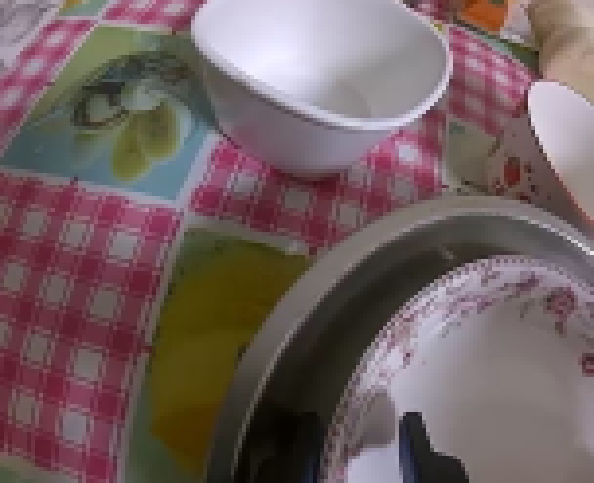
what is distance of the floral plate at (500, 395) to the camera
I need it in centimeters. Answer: 13.6 centimeters.
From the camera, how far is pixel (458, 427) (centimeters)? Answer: 12.9 centimeters.
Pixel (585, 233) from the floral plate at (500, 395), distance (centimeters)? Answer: 9.1 centimeters.
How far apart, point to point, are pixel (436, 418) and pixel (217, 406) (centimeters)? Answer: 8.6 centimeters.
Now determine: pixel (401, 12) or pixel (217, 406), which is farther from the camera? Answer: Pixel (401, 12).
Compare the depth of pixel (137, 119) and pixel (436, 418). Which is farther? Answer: Pixel (137, 119).
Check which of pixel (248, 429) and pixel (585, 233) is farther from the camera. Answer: Pixel (585, 233).
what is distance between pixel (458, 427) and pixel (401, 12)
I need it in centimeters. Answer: 20.1 centimeters.
